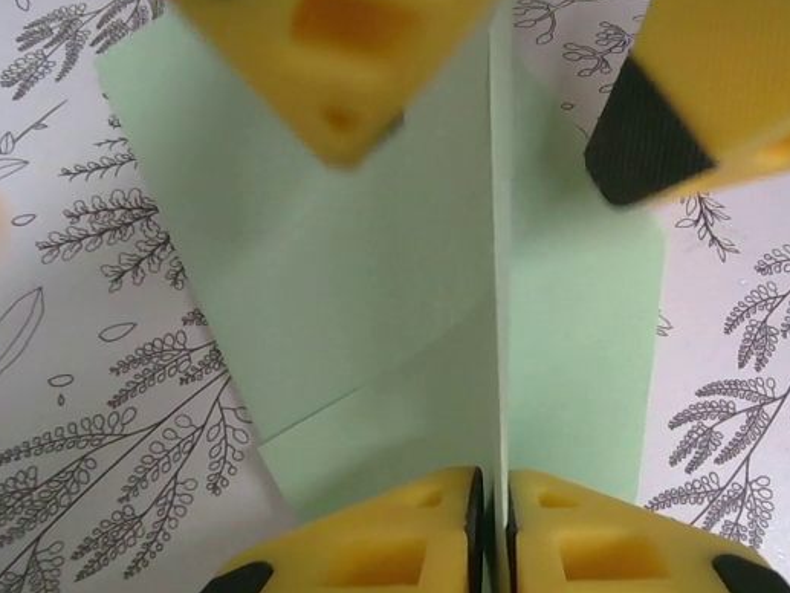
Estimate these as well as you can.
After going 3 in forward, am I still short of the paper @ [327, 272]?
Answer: nope
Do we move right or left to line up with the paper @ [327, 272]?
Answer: The paper @ [327, 272]? left.
